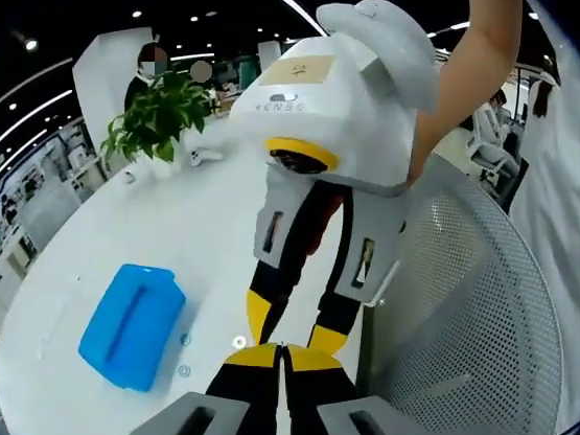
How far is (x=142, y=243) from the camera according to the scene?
1.290 ft

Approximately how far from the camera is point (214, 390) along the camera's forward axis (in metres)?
0.057

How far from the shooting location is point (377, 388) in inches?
6.37

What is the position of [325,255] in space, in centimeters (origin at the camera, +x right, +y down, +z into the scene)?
(5.1, 5.4, 30.9)

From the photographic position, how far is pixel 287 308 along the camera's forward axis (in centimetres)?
25.1

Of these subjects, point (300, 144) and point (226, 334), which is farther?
point (226, 334)

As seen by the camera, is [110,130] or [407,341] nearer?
[407,341]

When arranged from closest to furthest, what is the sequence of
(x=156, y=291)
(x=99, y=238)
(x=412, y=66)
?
1. (x=412, y=66)
2. (x=156, y=291)
3. (x=99, y=238)

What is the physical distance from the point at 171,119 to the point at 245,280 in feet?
1.690

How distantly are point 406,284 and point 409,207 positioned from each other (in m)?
0.163

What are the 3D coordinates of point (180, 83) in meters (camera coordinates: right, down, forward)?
(-0.326, -0.415, 0.524)

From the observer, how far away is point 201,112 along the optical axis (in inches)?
23.67

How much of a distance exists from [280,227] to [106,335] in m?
0.316

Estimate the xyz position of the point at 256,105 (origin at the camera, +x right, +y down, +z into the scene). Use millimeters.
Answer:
(-10, -35, 62)

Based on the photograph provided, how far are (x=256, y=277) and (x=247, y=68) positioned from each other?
189.7 cm

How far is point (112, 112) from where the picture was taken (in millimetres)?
1752

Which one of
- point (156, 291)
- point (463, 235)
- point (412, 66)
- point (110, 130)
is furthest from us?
point (110, 130)

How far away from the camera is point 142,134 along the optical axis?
0.503 meters

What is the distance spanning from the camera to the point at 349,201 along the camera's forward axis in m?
0.111

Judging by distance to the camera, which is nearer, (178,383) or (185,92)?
(178,383)

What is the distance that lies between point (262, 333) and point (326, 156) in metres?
0.121

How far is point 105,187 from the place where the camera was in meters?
0.777

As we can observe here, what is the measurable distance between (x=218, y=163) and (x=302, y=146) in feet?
2.110
